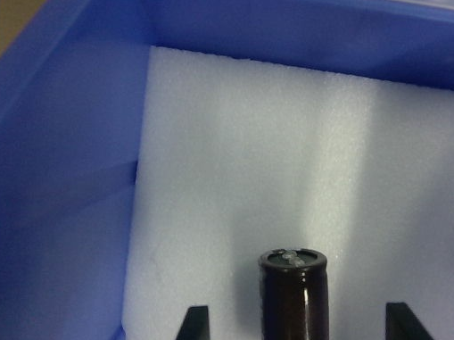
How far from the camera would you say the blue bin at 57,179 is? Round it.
~13 cm.
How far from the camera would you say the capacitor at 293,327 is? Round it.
~18 cm.
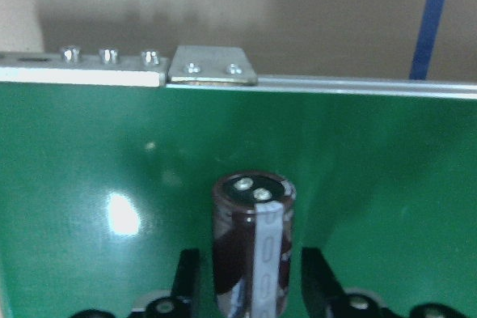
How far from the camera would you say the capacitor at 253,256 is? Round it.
~13 cm.
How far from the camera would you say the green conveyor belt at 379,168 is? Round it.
~15 cm.
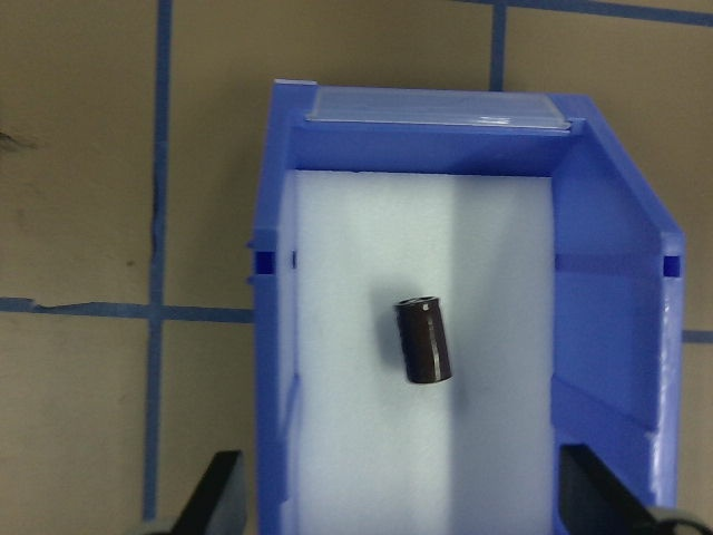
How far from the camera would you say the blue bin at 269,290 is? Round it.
~25 cm.
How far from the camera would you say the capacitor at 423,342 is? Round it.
~33 cm.
